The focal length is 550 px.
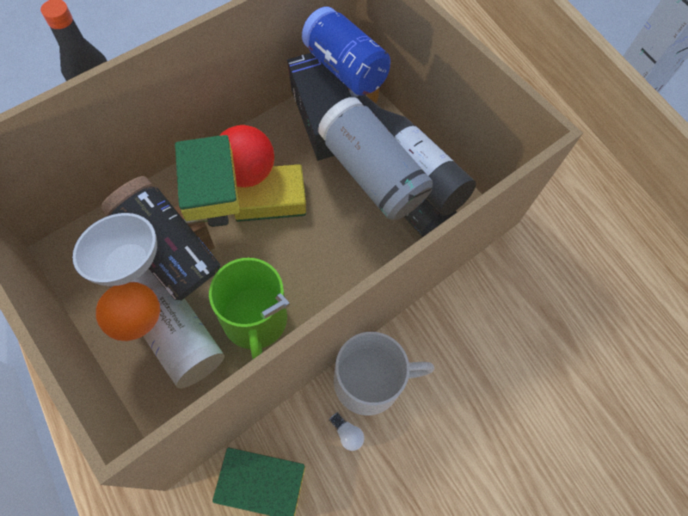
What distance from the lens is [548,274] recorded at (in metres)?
0.79

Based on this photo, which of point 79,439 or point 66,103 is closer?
point 79,439

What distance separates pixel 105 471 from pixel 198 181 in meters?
0.33

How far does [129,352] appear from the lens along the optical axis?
28.15 inches

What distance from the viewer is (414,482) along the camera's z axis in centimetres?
66.9

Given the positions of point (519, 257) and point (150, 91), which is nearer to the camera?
point (150, 91)

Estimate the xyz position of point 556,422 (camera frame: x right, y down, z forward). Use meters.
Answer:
(0.273, 0.212, 0.707)

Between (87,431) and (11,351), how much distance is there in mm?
1152

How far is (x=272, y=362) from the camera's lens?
20.05 inches

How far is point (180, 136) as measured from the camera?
2.614 ft

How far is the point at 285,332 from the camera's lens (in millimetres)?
736

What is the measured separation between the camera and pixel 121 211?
62.2cm

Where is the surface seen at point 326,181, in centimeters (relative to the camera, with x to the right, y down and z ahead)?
(-2.7, -11.7, 83.6)

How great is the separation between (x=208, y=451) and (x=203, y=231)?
0.904ft

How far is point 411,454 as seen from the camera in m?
0.68

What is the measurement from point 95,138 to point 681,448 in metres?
0.84

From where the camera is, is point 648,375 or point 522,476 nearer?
point 522,476
